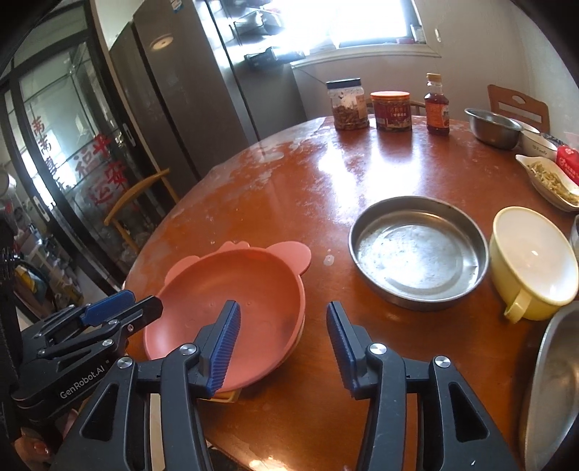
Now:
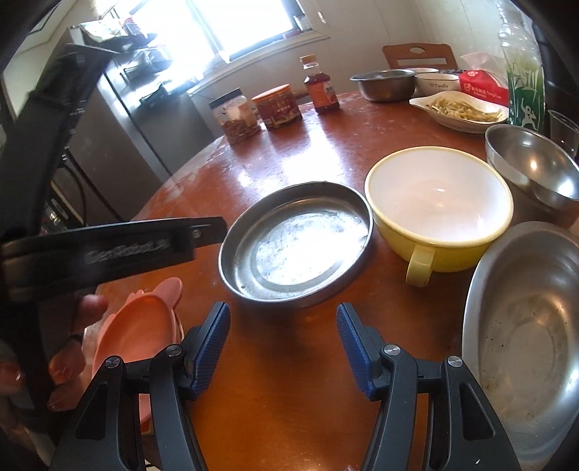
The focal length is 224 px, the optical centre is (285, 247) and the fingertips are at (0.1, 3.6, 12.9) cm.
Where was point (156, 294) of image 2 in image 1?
[273, 253]
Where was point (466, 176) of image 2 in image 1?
[553, 248]
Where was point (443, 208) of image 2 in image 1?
[529, 267]
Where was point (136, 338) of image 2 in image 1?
[227, 291]
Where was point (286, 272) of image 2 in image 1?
[405, 273]
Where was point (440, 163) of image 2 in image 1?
[539, 230]
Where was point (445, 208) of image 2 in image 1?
[530, 267]
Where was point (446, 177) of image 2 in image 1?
[539, 243]
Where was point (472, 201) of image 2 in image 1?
[551, 270]
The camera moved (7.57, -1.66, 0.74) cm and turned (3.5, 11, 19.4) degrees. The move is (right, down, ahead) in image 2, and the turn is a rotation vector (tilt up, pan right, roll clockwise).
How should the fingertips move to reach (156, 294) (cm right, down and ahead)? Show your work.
Same point in image 1: (273, 253)
Lens distortion: too large to triangulate
Depth: about 17.5 cm
Right of the camera: about -11.7 cm
Down from the camera: about 4.2 cm
Offset = (right, down, depth) - fingertips = (-11.7, 4.2, 17.5) - (0.1, 3.6, 12.9) = (-11.8, 0.6, 4.6) cm
Between the fingers? no
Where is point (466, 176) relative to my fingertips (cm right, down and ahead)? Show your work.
Same point in image 1: (553, 248)
Lens distortion: too large to triangulate
Depth: about 13.2 cm
Right of the camera: about 14.8 cm
Down from the camera: about -5.9 cm
Offset = (right, down, depth) - fingertips = (14.8, -5.9, 13.2) - (0.1, 3.6, 12.9) = (14.7, -9.5, 0.3) cm
Between the fingers? no
